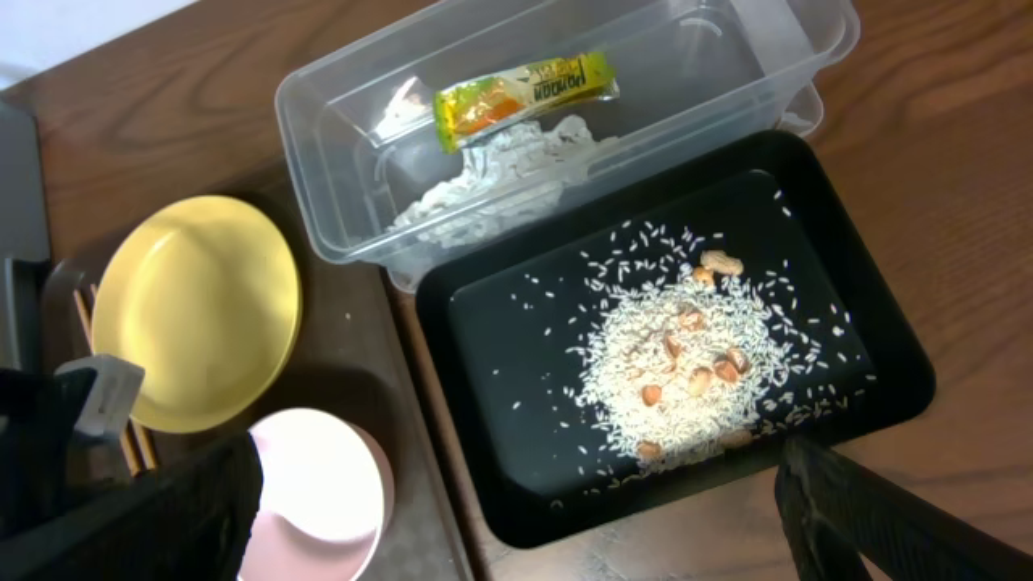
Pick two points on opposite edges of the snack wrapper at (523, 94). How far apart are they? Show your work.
Physical size ≈ 13.2 cm
Opposite edges: (436, 124), (609, 66)
Apparent size = sqrt((609 - 436)^2 + (124 - 66)^2) = 182 px
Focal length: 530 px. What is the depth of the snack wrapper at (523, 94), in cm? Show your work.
Depth = focal length * physical size / apparent size = 530 * 13.2 / 182 = 38.4 cm
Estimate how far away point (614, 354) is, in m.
0.35
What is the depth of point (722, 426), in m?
0.33
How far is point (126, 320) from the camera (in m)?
0.43
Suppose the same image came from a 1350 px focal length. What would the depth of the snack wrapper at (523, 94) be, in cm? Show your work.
Depth = focal length * physical size / apparent size = 1350 * 13.2 / 182 = 97.9 cm
